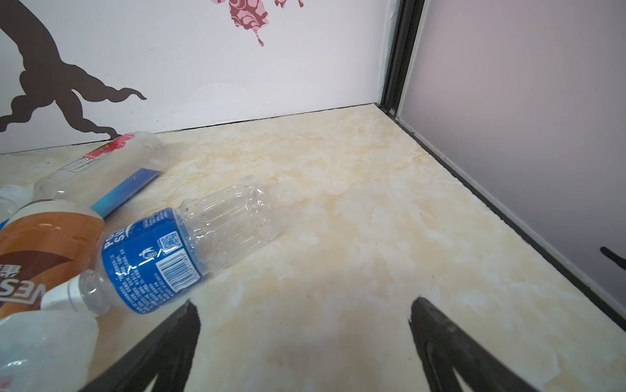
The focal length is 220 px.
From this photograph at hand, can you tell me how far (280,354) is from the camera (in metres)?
0.155

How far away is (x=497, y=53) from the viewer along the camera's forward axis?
0.896ft

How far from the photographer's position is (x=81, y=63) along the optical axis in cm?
36.0

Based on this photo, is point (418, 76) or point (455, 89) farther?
point (418, 76)

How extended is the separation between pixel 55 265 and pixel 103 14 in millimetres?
364

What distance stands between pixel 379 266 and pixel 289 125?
27.9 cm

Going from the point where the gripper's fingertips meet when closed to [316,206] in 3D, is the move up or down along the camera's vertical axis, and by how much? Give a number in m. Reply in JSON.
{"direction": "up", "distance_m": 0.028}

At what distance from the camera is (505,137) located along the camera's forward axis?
280mm

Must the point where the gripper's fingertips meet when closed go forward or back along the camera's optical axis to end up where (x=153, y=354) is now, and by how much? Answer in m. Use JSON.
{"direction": "back", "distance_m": 0.026}

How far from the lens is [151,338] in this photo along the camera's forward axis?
0.073 m

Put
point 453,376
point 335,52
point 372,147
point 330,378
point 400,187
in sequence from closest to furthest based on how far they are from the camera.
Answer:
1. point 453,376
2. point 330,378
3. point 400,187
4. point 372,147
5. point 335,52

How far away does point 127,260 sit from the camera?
0.144 metres

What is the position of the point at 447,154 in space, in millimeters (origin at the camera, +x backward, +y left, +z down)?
(-375, -246, -50)

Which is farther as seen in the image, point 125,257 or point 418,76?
point 418,76

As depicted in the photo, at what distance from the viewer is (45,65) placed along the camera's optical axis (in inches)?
13.82

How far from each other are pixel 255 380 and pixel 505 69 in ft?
1.298

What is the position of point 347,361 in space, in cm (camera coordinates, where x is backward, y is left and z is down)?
(-15.1, -3.0, 11.3)

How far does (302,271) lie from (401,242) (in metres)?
0.101

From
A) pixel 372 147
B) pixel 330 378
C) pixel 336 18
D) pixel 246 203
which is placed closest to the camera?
pixel 330 378

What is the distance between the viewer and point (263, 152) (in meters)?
0.339

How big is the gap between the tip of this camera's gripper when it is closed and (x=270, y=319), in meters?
0.094

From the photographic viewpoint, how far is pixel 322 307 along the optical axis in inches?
6.94

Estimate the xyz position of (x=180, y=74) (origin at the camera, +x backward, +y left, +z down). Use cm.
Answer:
(-39.7, 22.3, -18.8)

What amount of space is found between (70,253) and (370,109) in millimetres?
451

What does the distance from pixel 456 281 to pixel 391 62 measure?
40.6cm

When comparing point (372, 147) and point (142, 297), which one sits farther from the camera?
point (372, 147)

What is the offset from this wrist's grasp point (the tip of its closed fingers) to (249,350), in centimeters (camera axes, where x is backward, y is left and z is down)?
(-6.3, 3.8, 6.0)
